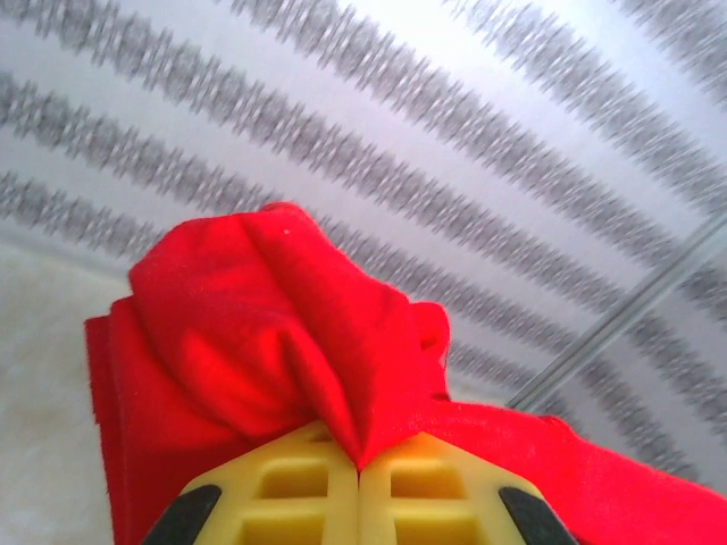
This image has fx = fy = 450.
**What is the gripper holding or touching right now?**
A piece of red fabric

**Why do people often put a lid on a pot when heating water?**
A lid traps heat, so the water boils sooner.

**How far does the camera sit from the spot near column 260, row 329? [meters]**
about 0.09 metres

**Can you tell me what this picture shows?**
A yellow gripper is pinching a bunched-up piece of red cloth in front of a pale surface with grey patterned stripes.

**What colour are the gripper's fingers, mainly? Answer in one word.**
Yellow

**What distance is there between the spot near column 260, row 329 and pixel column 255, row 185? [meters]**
about 0.61 metres

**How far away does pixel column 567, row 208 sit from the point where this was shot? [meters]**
about 0.78 metres

